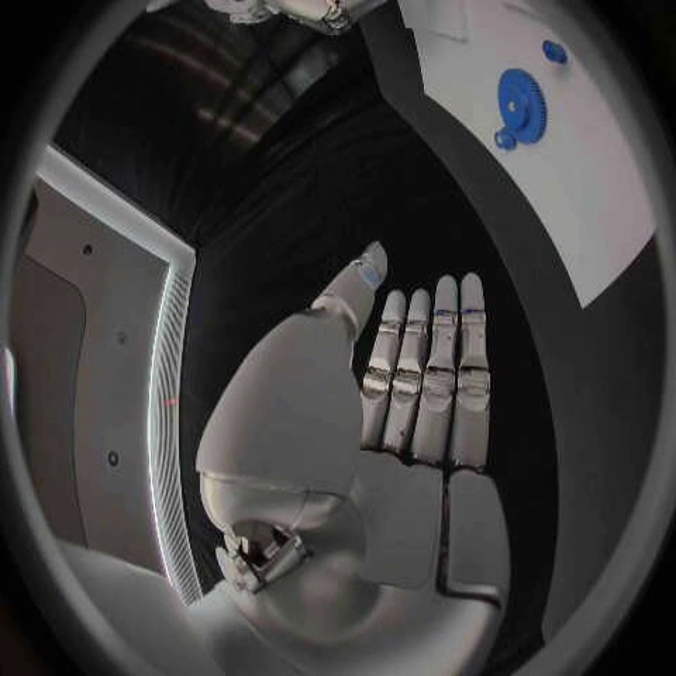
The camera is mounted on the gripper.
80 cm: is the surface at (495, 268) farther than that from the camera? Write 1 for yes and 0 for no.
0

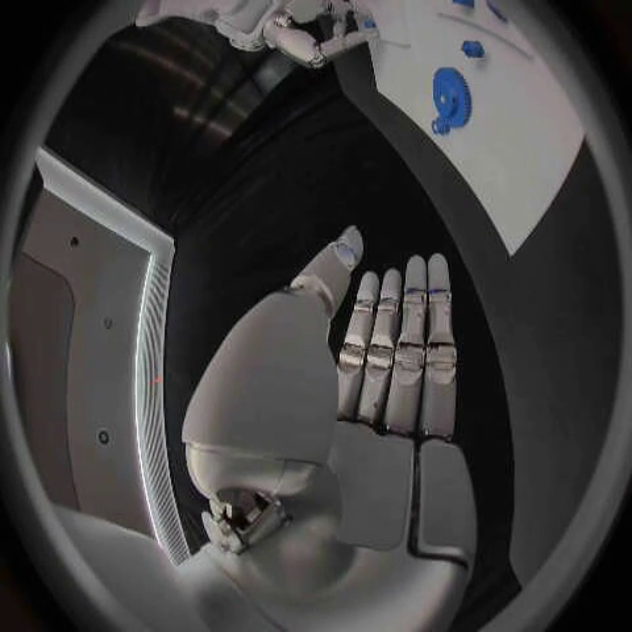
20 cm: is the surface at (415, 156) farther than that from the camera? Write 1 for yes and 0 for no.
1

